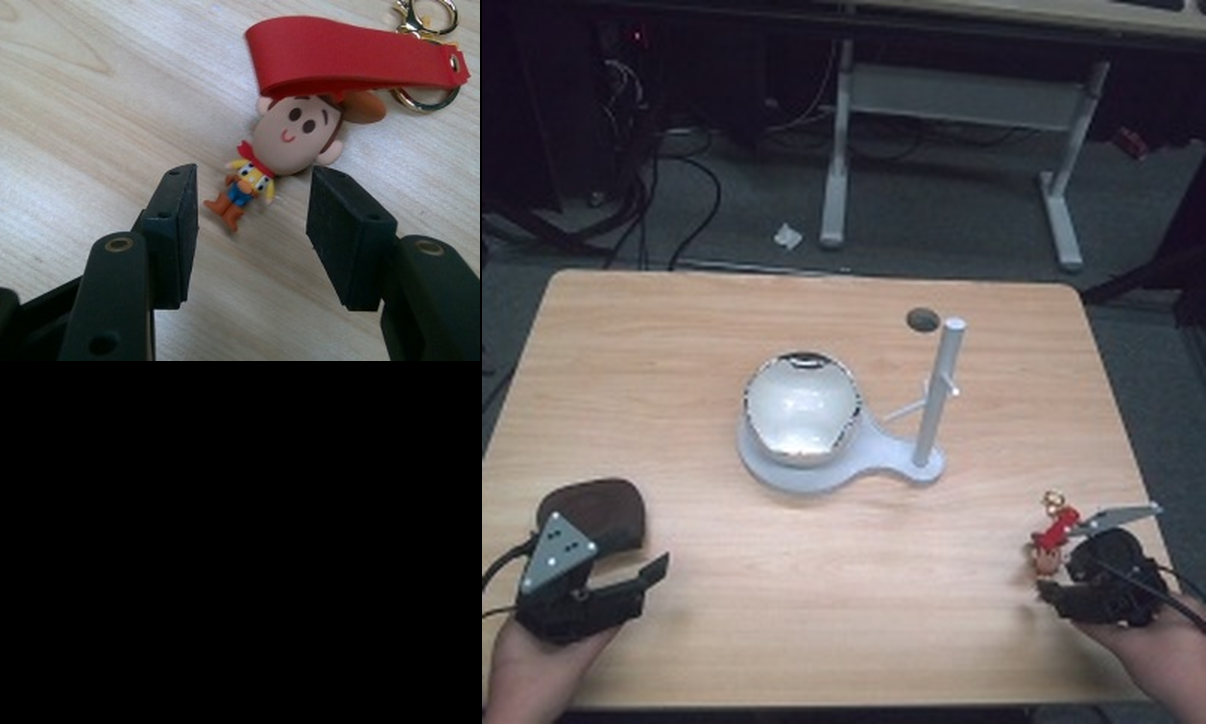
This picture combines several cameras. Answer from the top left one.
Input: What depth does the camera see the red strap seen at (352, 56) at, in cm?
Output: Along the camera's viewing axis, the red strap seen at (352, 56) is 8.9cm out.
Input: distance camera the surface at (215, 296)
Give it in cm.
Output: The estimated depth of the surface at (215, 296) from the camera is 12.7cm.
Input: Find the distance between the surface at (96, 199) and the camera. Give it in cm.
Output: The surface at (96, 199) appears at a camera distance of 12.9cm.
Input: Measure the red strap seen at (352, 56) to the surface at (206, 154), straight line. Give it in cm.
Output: As the crow flies, the red strap seen at (352, 56) to the surface at (206, 154) is 6.7cm.
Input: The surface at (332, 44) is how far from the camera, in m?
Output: In this image, the depth of the surface at (332, 44) is roughly 0.085m.
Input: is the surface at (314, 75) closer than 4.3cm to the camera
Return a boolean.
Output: false
